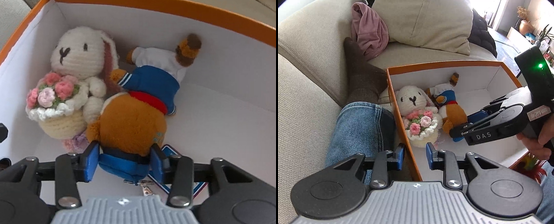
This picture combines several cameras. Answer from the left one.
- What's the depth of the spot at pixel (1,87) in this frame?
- Maybe 14.0 cm.
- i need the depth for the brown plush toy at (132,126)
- Roughly 14.9 cm from the viewpoint.
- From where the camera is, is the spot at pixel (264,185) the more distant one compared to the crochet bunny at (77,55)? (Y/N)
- N.
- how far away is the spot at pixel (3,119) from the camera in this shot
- I'd say 15.1 cm.
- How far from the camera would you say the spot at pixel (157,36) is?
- 15.9 cm from the camera.
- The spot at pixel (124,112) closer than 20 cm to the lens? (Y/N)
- Y.
